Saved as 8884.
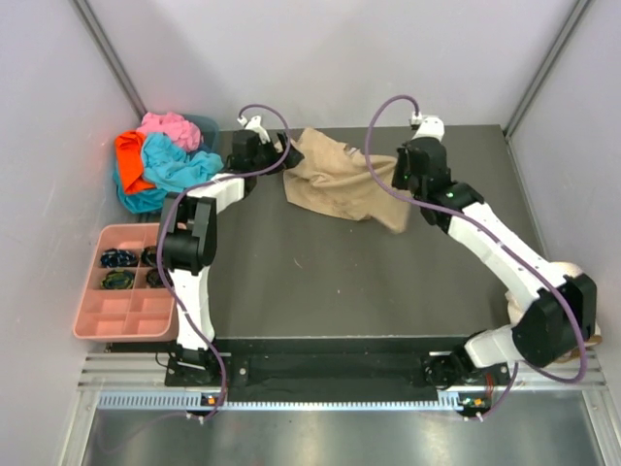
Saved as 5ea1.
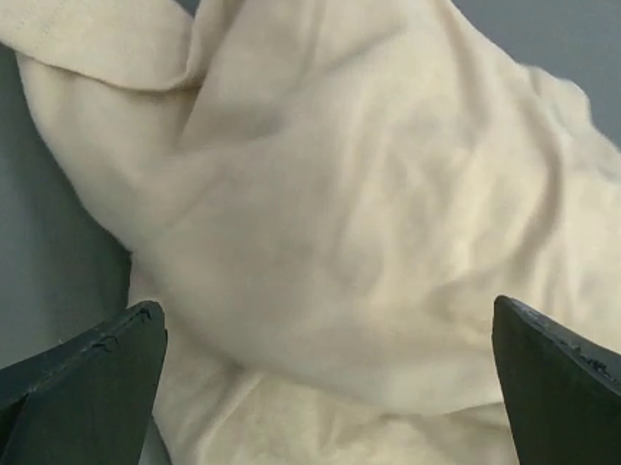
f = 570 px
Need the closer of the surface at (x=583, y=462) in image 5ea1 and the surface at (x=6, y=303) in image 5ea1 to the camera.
The surface at (x=583, y=462) in image 5ea1
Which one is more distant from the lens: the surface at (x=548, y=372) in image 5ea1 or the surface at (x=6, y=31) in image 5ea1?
The surface at (x=6, y=31) in image 5ea1
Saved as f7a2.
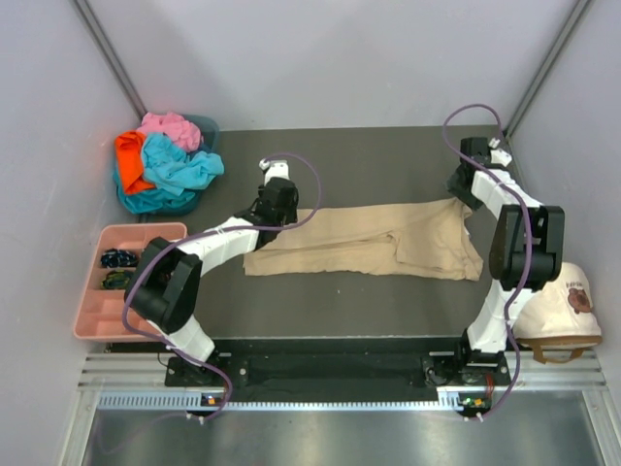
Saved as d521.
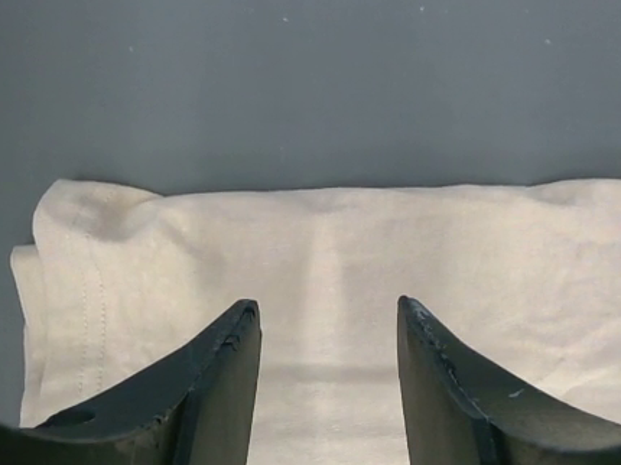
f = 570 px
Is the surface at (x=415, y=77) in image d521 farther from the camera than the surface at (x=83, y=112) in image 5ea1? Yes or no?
Yes
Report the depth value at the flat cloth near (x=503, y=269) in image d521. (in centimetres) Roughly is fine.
Approx. 22 cm
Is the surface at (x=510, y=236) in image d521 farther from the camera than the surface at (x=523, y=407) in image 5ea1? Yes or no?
Yes
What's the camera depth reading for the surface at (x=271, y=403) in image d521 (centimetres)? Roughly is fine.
Approx. 22 cm
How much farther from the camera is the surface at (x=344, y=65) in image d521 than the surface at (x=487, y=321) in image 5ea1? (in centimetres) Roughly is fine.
4 cm
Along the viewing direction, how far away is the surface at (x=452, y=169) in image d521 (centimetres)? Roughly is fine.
Approx. 23 cm
